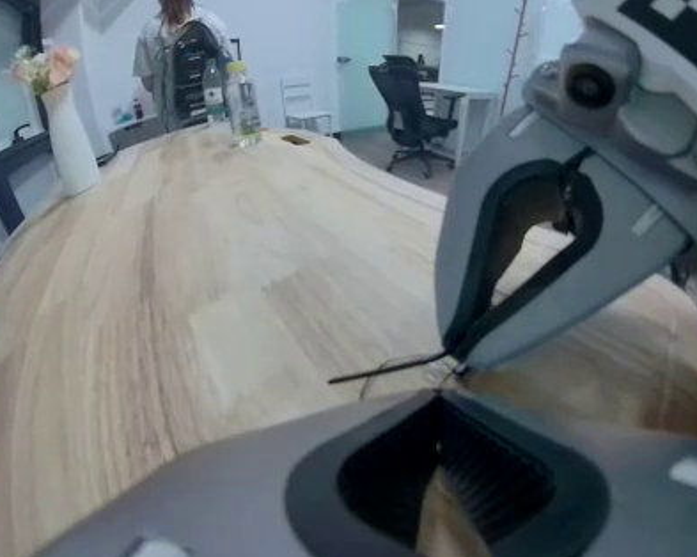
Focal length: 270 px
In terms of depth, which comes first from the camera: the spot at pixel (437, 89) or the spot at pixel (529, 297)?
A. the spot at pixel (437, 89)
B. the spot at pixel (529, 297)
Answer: B. the spot at pixel (529, 297)
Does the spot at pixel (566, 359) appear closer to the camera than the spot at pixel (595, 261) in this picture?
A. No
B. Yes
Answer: A. No
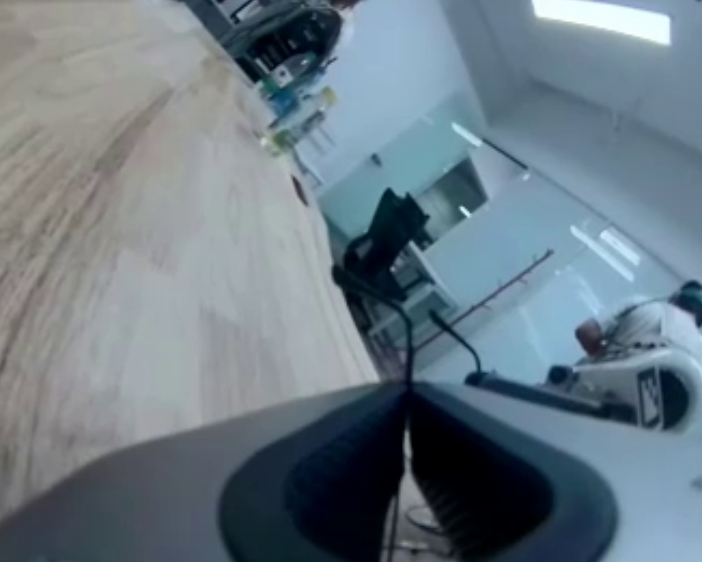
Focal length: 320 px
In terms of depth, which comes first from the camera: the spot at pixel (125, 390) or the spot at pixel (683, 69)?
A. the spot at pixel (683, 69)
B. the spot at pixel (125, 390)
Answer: B. the spot at pixel (125, 390)
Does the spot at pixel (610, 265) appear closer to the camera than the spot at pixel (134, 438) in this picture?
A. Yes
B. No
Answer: B. No
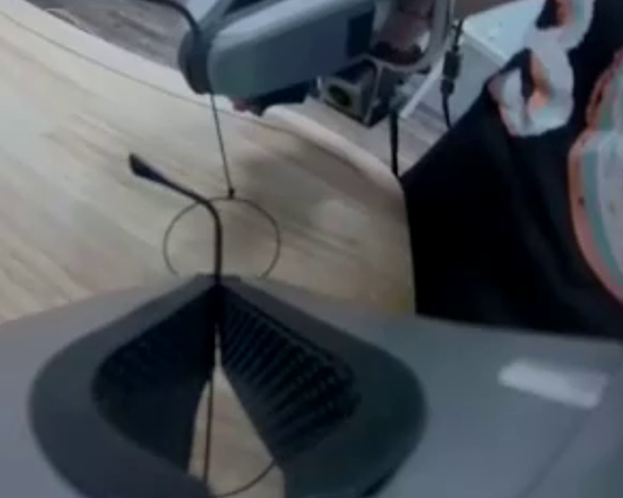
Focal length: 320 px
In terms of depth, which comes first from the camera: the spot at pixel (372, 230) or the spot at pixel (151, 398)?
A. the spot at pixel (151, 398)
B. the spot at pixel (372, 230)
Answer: A. the spot at pixel (151, 398)
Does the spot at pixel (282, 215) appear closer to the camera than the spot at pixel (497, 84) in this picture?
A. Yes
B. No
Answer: A. Yes
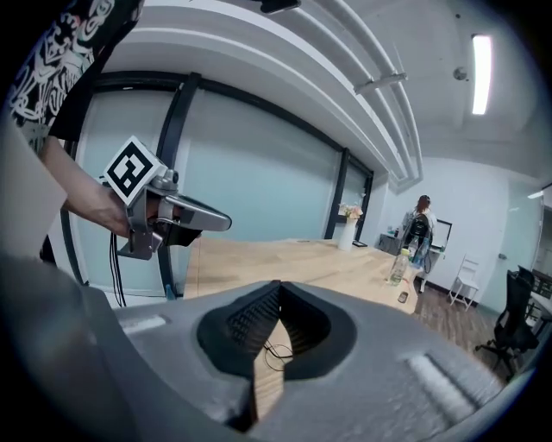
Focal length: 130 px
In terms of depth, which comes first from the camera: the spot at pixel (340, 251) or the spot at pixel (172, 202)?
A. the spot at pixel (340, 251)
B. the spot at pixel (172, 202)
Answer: B. the spot at pixel (172, 202)
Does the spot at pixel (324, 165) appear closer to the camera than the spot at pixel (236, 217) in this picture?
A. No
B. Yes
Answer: A. No
